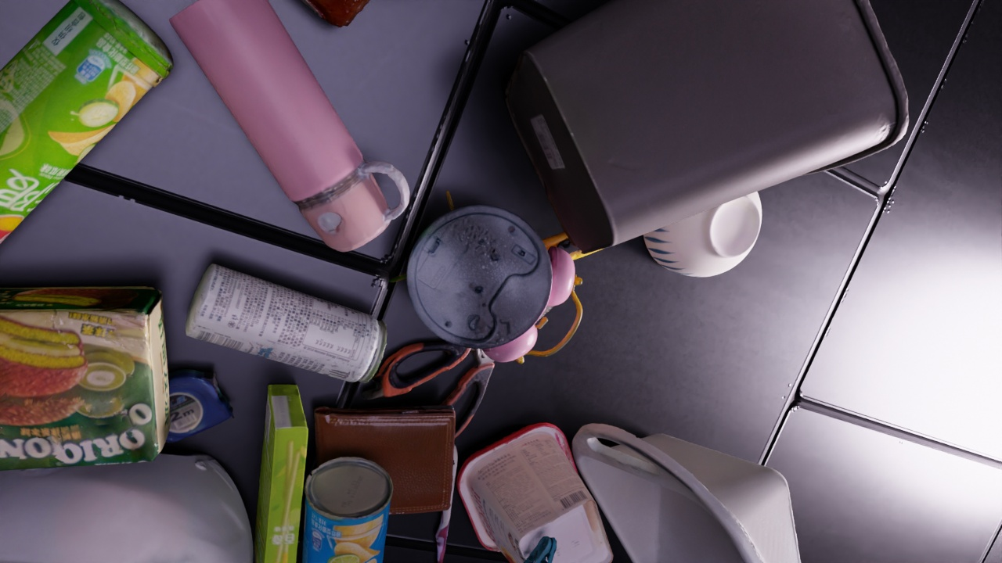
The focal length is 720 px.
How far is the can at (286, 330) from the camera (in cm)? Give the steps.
Endpoints: (193, 297), (383, 352)
Physical size: about 15.7 cm
Apparent size = sqrt((383 - 193)^2 + (352 - 297)^2) = 198 px
Depth = focal length * physical size / apparent size = 720 * 15.7 / 198 = 57.1 cm
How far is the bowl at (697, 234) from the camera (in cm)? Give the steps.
Endpoints: (649, 255), (762, 211)
Physical size: about 11.4 cm
Apparent size = sqrt((762 - 649)^2 + (255 - 211)^2) = 121 px
Depth = focal length * physical size / apparent size = 720 * 11.4 / 121 = 67.8 cm
